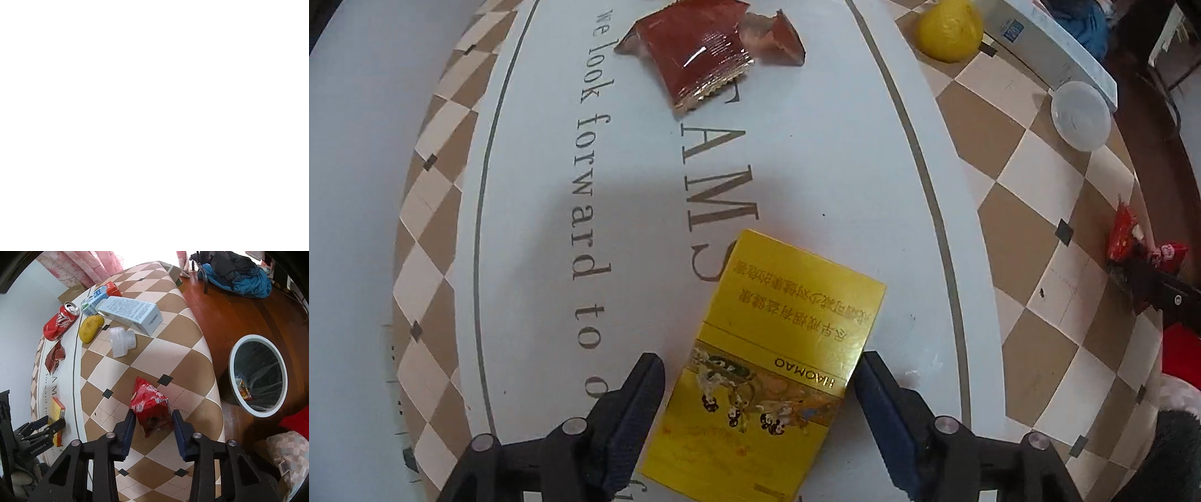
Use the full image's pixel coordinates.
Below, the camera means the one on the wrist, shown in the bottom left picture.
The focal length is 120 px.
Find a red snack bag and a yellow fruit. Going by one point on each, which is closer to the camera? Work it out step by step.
Red snack bag: at (151, 406), depth ≈ 10.5 cm
Yellow fruit: at (90, 328), depth ≈ 16.9 cm
Comparison: 10.5 < 16.9
Closer: red snack bag
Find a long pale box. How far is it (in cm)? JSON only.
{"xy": [131, 314], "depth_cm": 12.8}
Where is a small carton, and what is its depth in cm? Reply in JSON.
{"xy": [96, 299], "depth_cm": 16.9}
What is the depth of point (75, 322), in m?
0.223
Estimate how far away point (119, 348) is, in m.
0.133
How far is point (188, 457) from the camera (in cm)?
6.5
